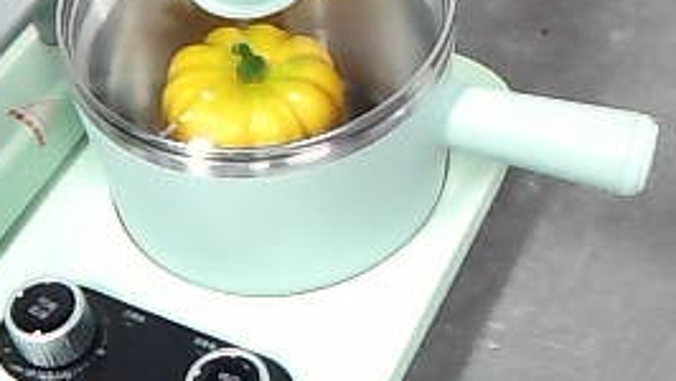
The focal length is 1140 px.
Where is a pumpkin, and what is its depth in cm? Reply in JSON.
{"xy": [252, 90], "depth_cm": 48.1}
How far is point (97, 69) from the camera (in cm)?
46.9
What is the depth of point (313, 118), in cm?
47.8
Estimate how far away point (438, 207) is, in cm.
49.8
